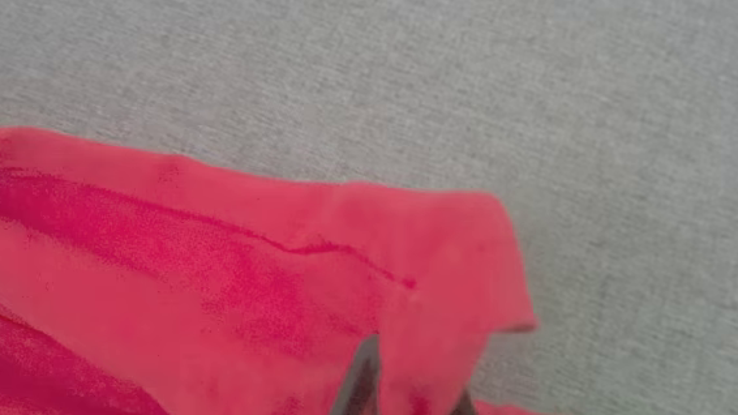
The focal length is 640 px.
What's the depth of pixel (595, 373) in this frame? -> 173 millimeters
Distance of pixel (481, 21) from camera < 500 millimeters? (yes/no) -> yes
More than 100 millimeters between the camera and pixel (691, 260)? (yes/no) -> yes
Tell me how far into the scene pixel (277, 125) sits, measured from the camera. -> 208 millimeters
Guess how far pixel (634, 77) is from the lens. -> 218 millimeters
At what distance from the camera does pixel (145, 48) appear? -> 223 millimeters
